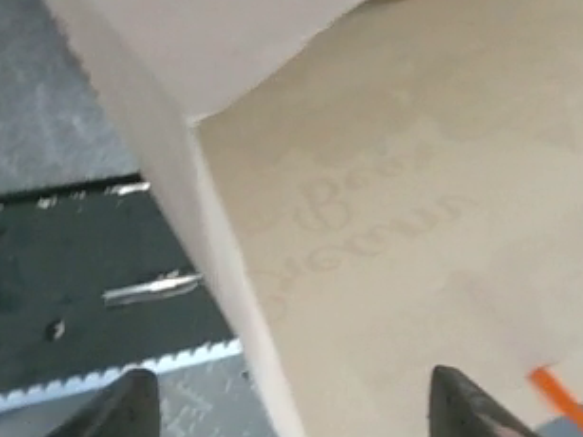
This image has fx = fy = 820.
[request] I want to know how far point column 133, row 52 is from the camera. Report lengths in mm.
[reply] 153
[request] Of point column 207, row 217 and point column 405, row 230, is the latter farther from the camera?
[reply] Yes
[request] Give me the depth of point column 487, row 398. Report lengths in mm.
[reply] 119
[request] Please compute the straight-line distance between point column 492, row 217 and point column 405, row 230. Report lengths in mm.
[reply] 27
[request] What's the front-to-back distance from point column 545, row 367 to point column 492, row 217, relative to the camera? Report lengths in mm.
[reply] 45
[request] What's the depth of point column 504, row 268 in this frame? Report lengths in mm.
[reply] 231
